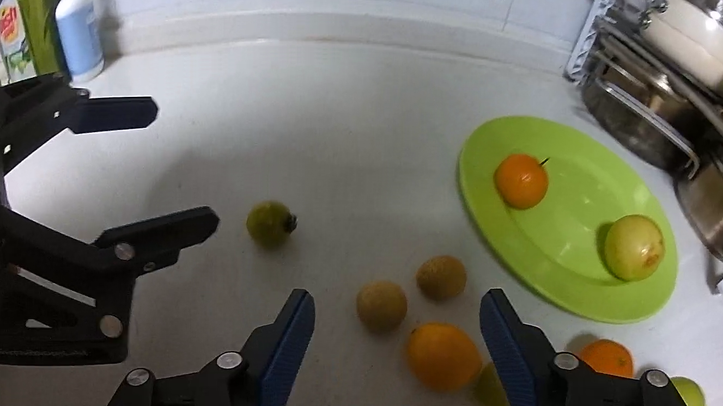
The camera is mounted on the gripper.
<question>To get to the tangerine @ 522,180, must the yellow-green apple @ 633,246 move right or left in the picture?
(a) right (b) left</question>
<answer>(b)</answer>
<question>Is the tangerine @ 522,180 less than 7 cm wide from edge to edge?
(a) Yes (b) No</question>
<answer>(a)</answer>
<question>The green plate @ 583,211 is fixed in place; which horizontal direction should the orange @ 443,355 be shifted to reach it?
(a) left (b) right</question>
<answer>(b)</answer>
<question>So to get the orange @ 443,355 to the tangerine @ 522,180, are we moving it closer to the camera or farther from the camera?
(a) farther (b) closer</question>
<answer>(a)</answer>
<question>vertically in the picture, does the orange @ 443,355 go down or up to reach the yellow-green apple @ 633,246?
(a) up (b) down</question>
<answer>(a)</answer>
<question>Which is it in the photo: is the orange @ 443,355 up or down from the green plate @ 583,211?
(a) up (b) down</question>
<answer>(b)</answer>
